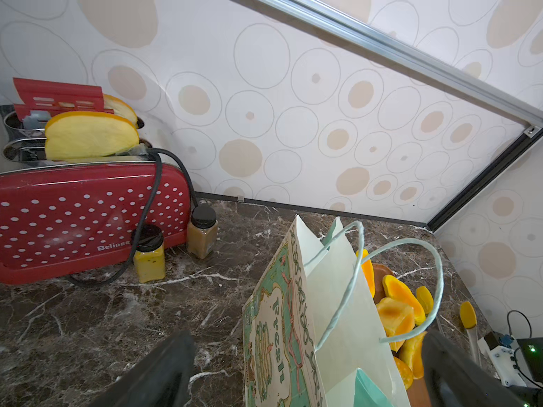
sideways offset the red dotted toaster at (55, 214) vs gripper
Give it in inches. Approximately 12.8 in to the left.
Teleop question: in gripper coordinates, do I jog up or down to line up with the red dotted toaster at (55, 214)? Move the gripper down.
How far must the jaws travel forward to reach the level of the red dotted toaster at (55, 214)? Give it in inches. About 8.3 in along the axis.
